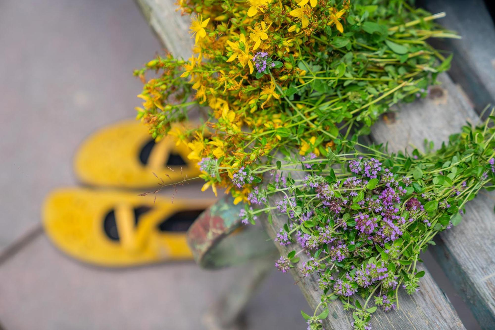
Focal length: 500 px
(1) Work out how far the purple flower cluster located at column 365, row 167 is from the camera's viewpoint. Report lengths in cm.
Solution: about 34.7 cm
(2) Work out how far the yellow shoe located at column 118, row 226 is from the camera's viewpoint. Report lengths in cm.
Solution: about 66.0 cm
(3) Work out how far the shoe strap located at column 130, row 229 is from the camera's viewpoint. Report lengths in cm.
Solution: about 64.7 cm
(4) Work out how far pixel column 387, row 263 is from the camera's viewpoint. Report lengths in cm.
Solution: about 34.1 cm
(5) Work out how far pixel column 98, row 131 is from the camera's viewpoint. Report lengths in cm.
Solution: about 71.4 cm
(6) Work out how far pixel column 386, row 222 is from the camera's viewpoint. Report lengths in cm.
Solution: about 33.9 cm
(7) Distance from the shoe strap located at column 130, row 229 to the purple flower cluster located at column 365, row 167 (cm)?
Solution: about 38.9 cm
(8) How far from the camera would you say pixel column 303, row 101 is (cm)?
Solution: about 37.0 cm
